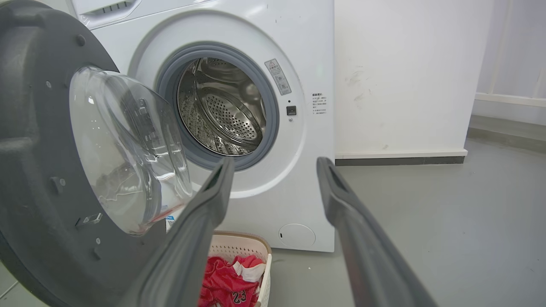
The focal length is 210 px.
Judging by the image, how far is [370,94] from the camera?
98.1 cm

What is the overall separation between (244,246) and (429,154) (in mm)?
1000

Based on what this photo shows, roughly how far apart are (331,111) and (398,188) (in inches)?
27.12

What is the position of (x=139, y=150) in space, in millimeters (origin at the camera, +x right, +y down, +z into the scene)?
(-196, 1, 312)

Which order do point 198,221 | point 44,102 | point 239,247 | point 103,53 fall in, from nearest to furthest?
1. point 198,221
2. point 44,102
3. point 103,53
4. point 239,247

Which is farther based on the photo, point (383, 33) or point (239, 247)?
point (383, 33)

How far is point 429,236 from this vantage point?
689 mm

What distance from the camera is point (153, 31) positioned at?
1.567 feet

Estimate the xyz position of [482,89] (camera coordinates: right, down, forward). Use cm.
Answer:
(126.2, -35.5, 120.4)

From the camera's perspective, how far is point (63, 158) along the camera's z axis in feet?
0.677

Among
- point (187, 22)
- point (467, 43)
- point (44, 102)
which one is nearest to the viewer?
point (44, 102)

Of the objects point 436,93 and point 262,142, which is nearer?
point 262,142

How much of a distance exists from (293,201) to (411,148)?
0.803 metres

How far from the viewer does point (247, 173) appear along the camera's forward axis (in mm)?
603

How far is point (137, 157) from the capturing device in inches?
12.12

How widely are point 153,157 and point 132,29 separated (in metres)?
0.349

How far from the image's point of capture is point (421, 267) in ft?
1.951

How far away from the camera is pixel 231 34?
455 mm

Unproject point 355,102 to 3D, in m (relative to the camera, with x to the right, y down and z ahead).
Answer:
(0.409, -0.225, 1.011)

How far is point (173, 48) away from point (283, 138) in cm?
33.9

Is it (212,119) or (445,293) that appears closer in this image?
(445,293)

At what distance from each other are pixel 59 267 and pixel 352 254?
264 mm

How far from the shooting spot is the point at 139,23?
18.48 inches
